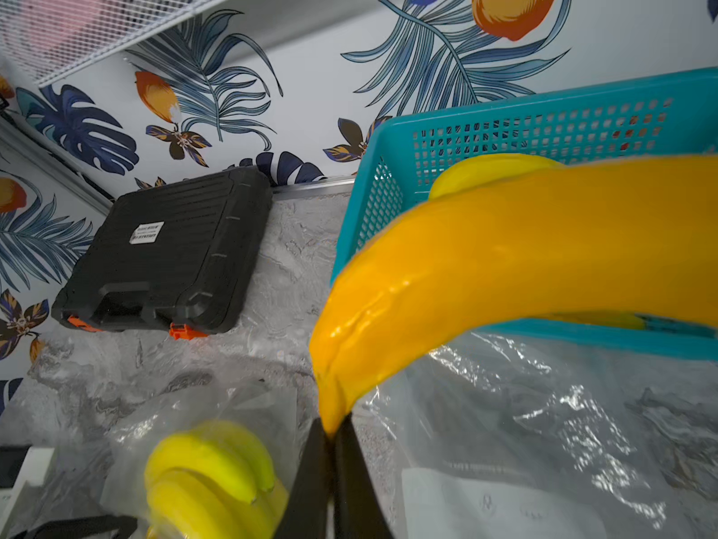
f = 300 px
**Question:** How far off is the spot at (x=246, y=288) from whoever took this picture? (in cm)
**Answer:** Approximately 46.9 cm.

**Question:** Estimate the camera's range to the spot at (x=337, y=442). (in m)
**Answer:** 0.080 m or so.

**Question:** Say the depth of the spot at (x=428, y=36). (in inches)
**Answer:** Depth: 14.1 in.

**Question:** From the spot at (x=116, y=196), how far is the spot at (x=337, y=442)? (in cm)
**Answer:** 88.9 cm or so.

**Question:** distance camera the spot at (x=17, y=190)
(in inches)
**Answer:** I'd say 22.4 in.

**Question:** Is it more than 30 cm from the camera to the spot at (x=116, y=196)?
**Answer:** Yes.

